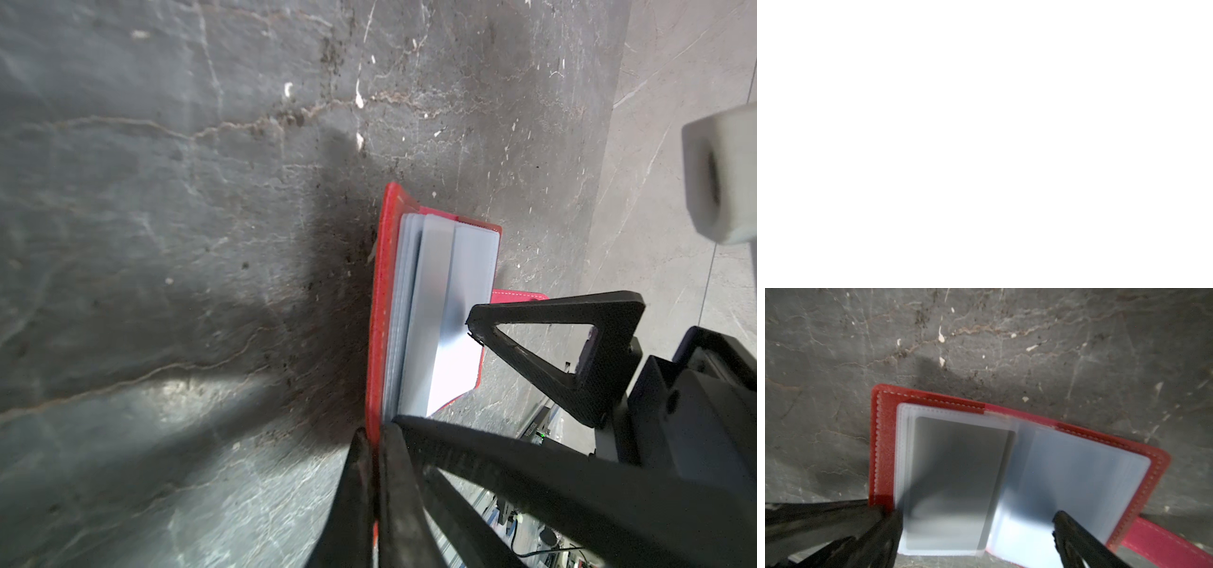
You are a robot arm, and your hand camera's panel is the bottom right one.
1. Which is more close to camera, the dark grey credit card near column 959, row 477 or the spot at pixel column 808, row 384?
dark grey credit card near column 959, row 477
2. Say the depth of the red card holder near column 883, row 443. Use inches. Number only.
3.3
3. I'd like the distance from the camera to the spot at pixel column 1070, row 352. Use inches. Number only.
3.3
